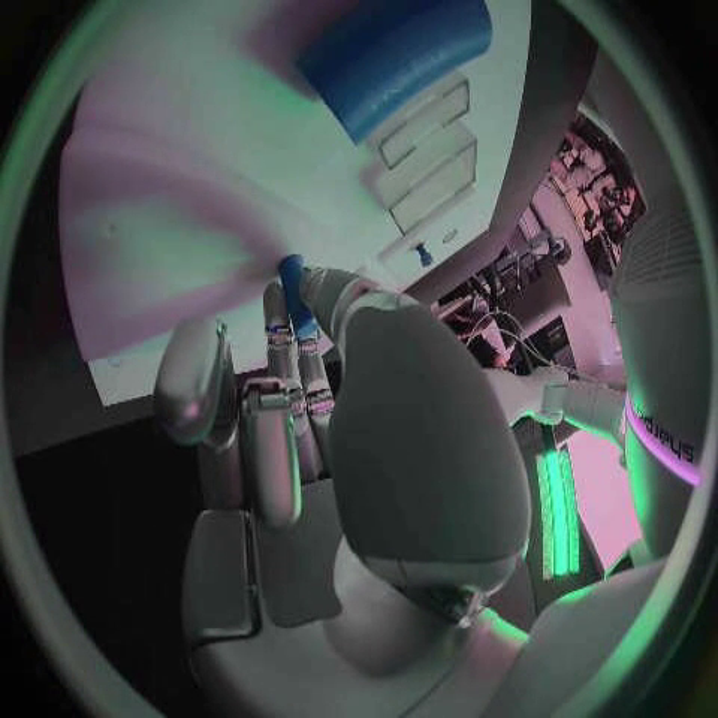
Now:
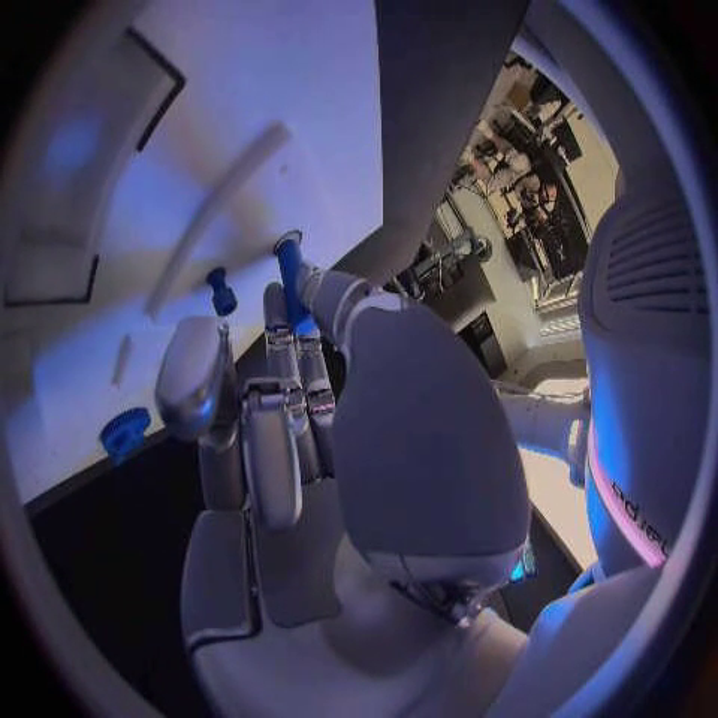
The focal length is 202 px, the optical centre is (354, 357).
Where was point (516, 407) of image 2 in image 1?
[579, 391]
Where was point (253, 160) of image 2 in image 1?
[457, 198]
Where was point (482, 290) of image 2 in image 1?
[558, 293]
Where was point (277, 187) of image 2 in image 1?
[459, 209]
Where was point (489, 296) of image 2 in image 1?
[565, 300]
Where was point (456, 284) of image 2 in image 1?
[533, 285]
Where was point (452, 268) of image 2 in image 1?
[530, 268]
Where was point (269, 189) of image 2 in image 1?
[457, 210]
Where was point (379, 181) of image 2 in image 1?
[493, 205]
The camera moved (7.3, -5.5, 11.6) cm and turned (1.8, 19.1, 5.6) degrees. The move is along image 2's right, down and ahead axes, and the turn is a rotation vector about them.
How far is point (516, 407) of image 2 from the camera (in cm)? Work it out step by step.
Same point in image 1: (579, 391)
Lens distortion: too large to triangulate
Depth by eye ≈ 33.1 cm
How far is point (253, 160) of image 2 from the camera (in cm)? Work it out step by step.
Same point in image 1: (457, 198)
Lens distortion: too large to triangulate
Depth by eye ≈ 6.4 cm
